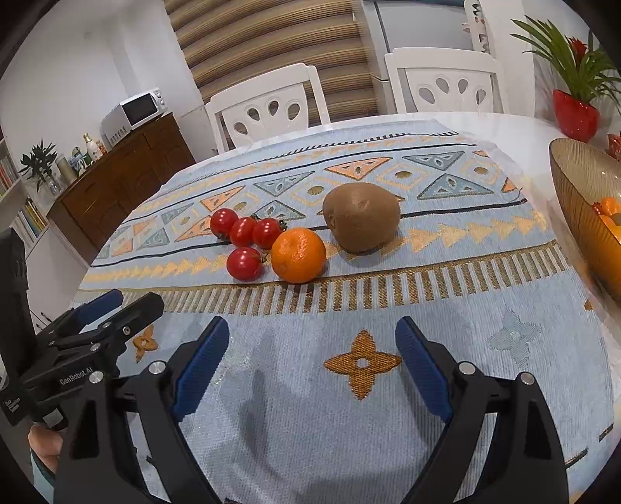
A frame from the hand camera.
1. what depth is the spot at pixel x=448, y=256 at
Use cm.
Approx. 16.0 cm.
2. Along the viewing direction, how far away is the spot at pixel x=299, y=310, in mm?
Approx. 167 mm.
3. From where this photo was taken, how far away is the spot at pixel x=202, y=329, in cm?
Approx. 17.7 cm.
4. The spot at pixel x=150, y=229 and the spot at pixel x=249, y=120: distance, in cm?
Approx. 46.9 cm.
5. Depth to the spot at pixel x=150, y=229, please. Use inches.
Approx. 13.7 in.
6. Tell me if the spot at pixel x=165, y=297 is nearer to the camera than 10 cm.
No.
